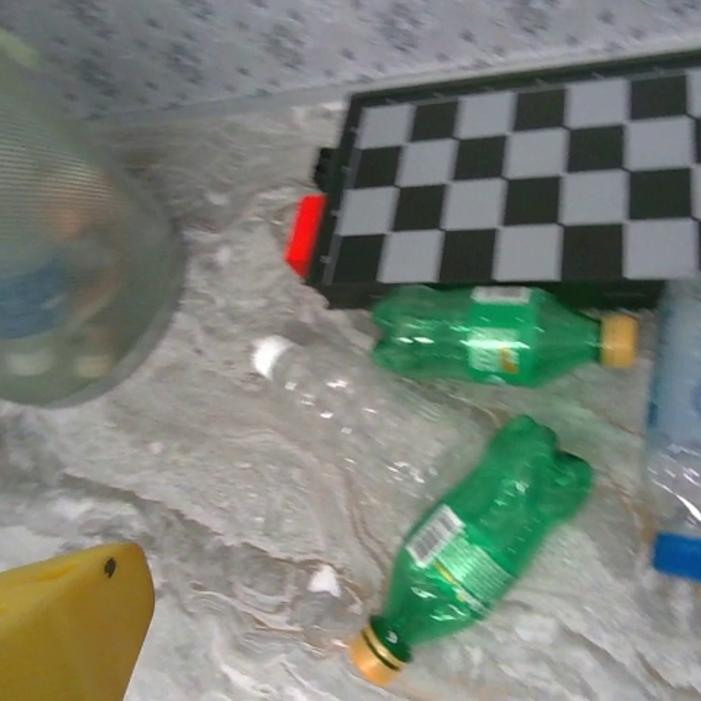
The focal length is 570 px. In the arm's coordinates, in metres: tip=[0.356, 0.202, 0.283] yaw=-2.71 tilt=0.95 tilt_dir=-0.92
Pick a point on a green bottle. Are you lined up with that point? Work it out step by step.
Green bottle: pixel (482, 541)
Going straight down, the gripper lands at: (572, 618)
Gap right in the picture ≈ -0.035 m
Gap up in the picture ≈ 0.035 m
Picture right, in the arm's axes = (cos(yaw), sin(yaw)) = (cos(-2.71), sin(-2.71)) = (-0.908, -0.418)
Picture up, in the arm's axes = (-sin(yaw), cos(yaw)) = (0.418, -0.908)
Move = gap right * picture right + gap up * picture up = -0.035 * (-0.908, -0.418) + 0.035 * (0.418, -0.908) = (0.046, -0.017) m
New position = tip + move = (0.356, 0.202) + (0.046, -0.017) = (0.402, 0.185) m
Length of the move = sqrt(0.046^2 + (-0.017)^2) = 0.049 m
Lined up (within 0.02 m)? 0.049 >= 0.02, so no
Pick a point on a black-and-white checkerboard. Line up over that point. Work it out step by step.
Black-and-white checkerboard: pixel (599, 161)
Going straight down, the gripper lands at: (572, 618)
Gap right in the picture ≈ 0.058 m
Gap up in the picture ≈ 0.270 m
Picture right, in the arm's axes = (cos(yaw), sin(yaw)) = (cos(-2.71), sin(-2.71)) = (-0.908, -0.418)
Picture up, in the arm's axes = (-sin(yaw), cos(yaw)) = (0.418, -0.908)
Move = gap right * picture right + gap up * picture up = 0.058 * (-0.908, -0.418) + 0.270 * (0.418, -0.908) = (0.060, -0.269) m
New position = tip + move = (0.356, 0.202) + (0.060, -0.269) = (0.416, -0.067) m
Length of the move = sqrt(0.060^2 + (-0.269)^2) = 0.276 m
Lined up before moving (within 0.02 m)? 0.276 >= 0.02, so no
